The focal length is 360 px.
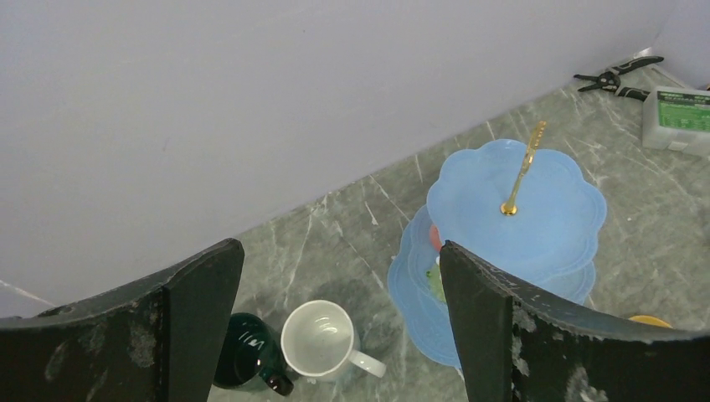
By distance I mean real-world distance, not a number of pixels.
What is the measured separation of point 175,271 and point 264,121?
41.5 cm

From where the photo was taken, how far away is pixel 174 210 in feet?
1.772

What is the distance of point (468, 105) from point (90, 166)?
0.570 m

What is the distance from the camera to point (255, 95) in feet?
1.500

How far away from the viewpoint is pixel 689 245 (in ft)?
1.634

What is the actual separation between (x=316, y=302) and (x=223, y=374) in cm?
15.5

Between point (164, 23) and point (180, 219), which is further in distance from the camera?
point (180, 219)

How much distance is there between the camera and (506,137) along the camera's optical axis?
647mm

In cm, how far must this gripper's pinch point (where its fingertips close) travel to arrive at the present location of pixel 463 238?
21.6

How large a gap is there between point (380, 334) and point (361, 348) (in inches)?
1.29

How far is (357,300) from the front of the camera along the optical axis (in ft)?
1.749

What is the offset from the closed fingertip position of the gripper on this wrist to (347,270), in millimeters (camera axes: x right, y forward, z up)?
(-5, 411, -87)

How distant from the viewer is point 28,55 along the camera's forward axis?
0.333 m

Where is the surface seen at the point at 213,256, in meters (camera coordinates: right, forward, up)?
(-0.046, 0.119, -0.018)

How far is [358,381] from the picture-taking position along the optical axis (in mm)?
475

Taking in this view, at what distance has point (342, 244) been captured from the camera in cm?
58.5

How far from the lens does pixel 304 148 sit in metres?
0.553

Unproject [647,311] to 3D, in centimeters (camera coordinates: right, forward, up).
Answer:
(38.1, 46.4, -14.0)

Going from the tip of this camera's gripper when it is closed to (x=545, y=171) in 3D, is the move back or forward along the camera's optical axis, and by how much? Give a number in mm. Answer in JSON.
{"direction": "forward", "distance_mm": 208}

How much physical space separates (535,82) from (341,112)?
1.256 feet

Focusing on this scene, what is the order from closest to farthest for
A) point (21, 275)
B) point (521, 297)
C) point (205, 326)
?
point (521, 297) < point (205, 326) < point (21, 275)

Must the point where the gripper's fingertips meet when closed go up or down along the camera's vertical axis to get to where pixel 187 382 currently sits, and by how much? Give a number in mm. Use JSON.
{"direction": "down", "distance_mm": 33}

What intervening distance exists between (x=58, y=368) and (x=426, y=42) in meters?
0.531

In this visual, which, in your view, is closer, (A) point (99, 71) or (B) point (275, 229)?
(A) point (99, 71)

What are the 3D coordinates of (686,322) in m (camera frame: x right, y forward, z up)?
(0.418, 0.451, -0.150)

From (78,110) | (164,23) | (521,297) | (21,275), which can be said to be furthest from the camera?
(21,275)

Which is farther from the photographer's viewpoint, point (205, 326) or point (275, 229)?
point (275, 229)
